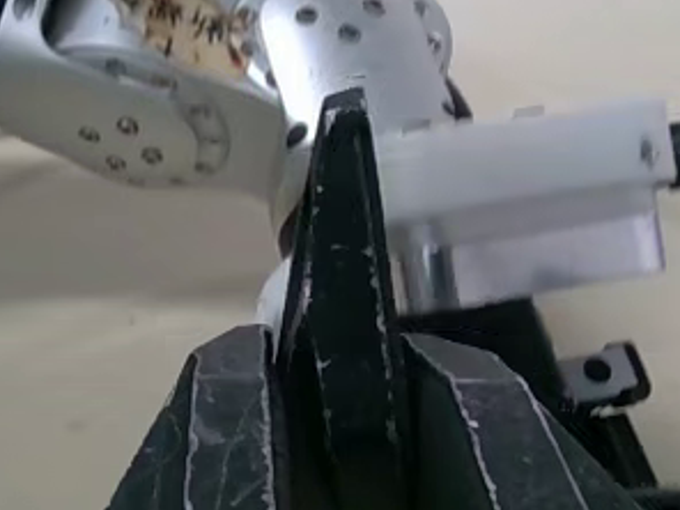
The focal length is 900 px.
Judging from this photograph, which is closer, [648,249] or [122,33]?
[648,249]

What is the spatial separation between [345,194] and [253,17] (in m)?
0.139

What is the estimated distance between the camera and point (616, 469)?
17.5 centimetres

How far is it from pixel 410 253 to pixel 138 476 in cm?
7.1

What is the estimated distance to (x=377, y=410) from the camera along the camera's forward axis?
0.272ft

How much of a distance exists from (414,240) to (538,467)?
0.064m

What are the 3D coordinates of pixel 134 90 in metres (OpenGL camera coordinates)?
(-0.050, 0.040, -0.214)

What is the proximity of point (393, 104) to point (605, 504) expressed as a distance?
14.4 centimetres

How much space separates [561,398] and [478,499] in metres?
0.107

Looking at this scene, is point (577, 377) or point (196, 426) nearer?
point (196, 426)

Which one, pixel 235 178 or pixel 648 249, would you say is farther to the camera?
pixel 235 178

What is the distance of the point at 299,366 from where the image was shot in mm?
87

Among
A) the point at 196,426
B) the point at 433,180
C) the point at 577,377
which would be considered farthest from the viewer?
the point at 577,377

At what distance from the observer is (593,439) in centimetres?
18.1

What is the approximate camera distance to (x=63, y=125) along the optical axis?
223 mm

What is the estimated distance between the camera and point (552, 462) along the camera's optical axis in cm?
7.1

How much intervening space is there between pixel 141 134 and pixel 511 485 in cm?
17.4

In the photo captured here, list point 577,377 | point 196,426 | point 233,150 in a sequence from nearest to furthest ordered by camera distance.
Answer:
point 196,426 → point 577,377 → point 233,150

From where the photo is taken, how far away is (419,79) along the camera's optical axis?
0.207m

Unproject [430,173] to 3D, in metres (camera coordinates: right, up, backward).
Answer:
(0.013, 0.012, -0.131)

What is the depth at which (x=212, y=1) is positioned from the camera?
21.8 centimetres

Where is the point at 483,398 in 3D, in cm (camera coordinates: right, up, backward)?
(1.2, -1.2, -7.9)

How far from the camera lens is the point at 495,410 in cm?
7.7
